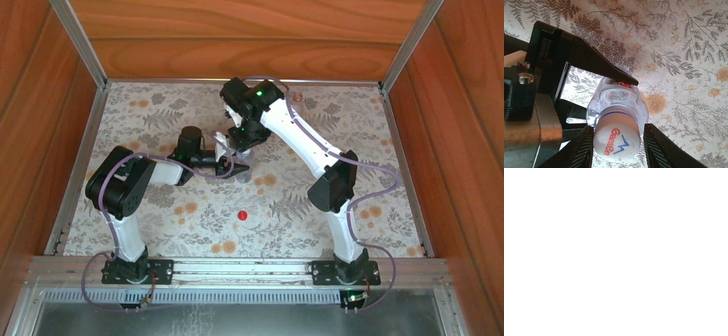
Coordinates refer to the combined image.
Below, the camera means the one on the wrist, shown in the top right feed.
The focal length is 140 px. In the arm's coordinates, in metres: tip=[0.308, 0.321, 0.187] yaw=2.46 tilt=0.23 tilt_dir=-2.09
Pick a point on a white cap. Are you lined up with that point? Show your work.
White cap: at (616, 143)
Spot straight below the gripper: (619, 130)
Gap right in the picture ≈ -0.002 m
Gap up in the picture ≈ -0.004 m
Picture right, in the arm's axes = (cos(yaw), sin(yaw)) = (cos(2.46), sin(2.46)) = (-0.777, 0.630)
Picture up, in the arm's axes = (-sin(yaw), cos(yaw)) = (-0.630, -0.777)
Move = gap right * picture right + gap up * picture up = -0.002 * (-0.777, 0.630) + (-0.004) * (-0.630, -0.777) = (0.004, 0.002) m
Goal = tip + move = (0.308, 0.321) + (0.004, 0.002) = (0.312, 0.323) m
Length of the move = sqrt(0.004^2 + 0.002^2) = 0.004 m
Lined up (within 0.02 m)? 0.004 < 0.02, so yes
